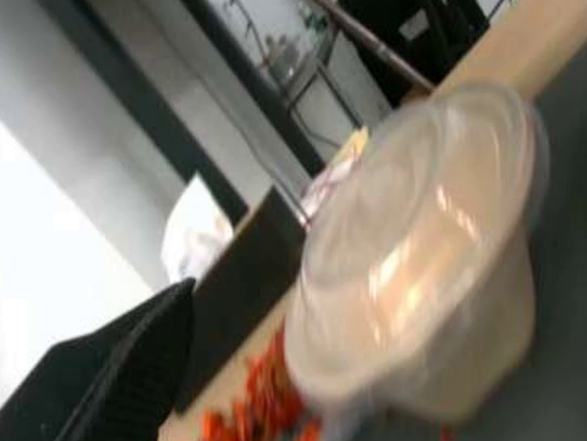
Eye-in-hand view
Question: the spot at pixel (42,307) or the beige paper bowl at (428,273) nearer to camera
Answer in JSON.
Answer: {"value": "beige paper bowl at (428,273)"}

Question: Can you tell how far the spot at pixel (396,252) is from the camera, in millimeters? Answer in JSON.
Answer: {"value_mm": 213}

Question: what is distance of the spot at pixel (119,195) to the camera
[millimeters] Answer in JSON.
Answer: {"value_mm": 831}

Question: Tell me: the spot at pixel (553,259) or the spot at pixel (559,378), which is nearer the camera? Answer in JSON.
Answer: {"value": "spot at pixel (559,378)"}

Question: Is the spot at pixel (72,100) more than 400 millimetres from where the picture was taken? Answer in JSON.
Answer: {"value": true}

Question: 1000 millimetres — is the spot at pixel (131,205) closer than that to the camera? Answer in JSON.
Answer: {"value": true}

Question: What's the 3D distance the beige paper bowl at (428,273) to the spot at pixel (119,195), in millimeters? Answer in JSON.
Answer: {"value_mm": 702}

